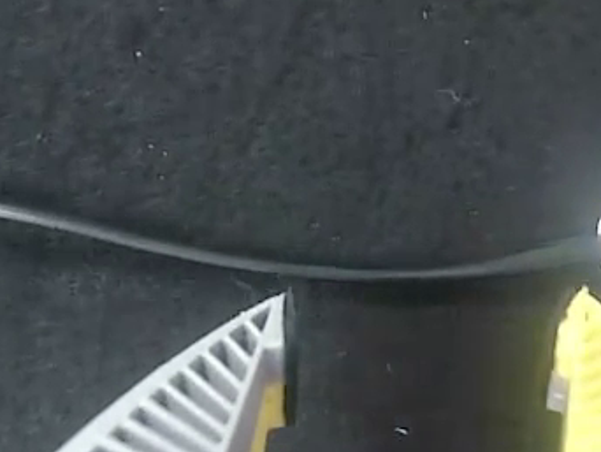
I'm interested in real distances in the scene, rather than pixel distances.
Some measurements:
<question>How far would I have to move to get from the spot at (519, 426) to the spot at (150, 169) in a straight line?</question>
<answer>8.8 cm</answer>
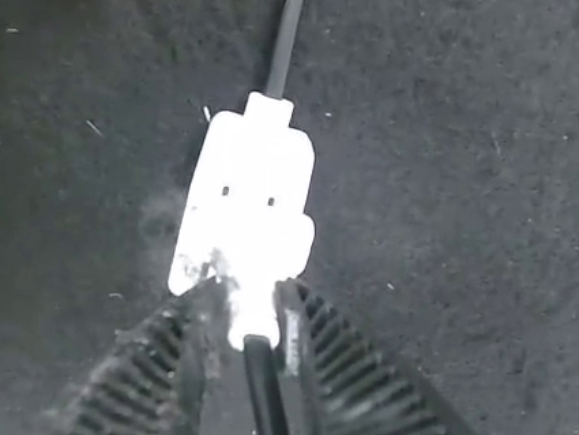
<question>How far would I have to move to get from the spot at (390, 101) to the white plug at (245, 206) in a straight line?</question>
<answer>4.9 cm</answer>
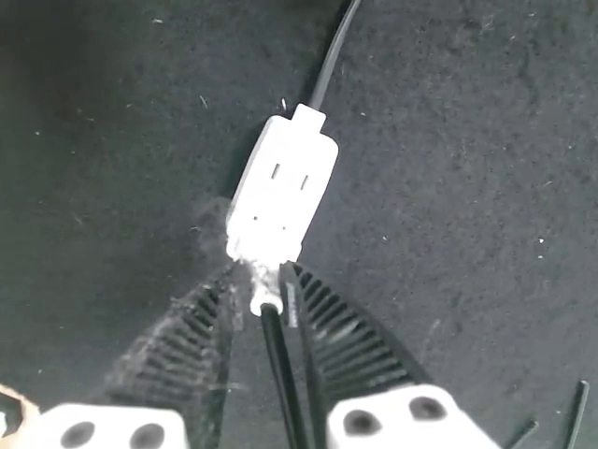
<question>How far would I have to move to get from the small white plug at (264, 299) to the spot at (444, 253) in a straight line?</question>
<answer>10.7 cm</answer>
